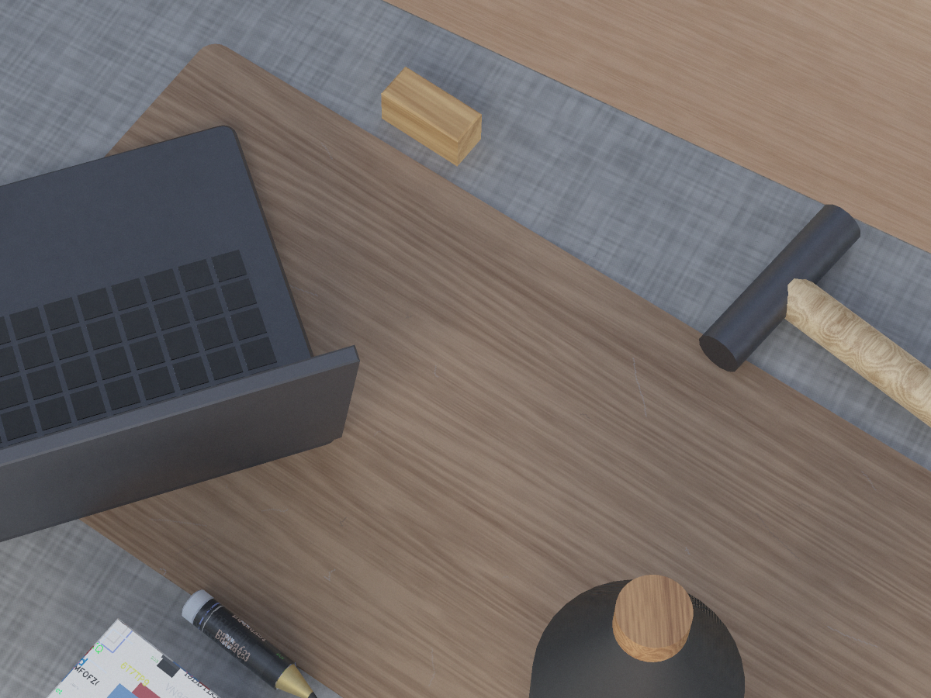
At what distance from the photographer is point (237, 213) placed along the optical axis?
4.445ft

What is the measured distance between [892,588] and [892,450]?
80 millimetres

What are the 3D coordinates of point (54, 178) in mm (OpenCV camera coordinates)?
(-230, -95, 1364)

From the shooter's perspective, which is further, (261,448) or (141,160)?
(141,160)

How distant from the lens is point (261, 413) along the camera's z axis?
116.4 cm

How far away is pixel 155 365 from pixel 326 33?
242mm

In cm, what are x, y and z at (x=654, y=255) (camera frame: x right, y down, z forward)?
(10.6, -5.2, 136.3)

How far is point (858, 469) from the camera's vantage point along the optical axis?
1303mm

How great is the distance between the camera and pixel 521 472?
1299 mm

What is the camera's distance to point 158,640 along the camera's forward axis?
49.45 inches

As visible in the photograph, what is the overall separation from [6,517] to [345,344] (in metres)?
0.219

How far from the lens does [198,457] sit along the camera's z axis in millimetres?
1224

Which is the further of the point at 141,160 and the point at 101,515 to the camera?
the point at 141,160

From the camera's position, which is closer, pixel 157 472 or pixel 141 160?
pixel 157 472

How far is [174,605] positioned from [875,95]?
2.592 feet

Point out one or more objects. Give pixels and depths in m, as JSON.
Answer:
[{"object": "block", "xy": [431, 115], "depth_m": 1.369}]

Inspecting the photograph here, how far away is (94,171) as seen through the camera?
1.366 metres

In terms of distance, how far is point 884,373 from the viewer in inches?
51.36
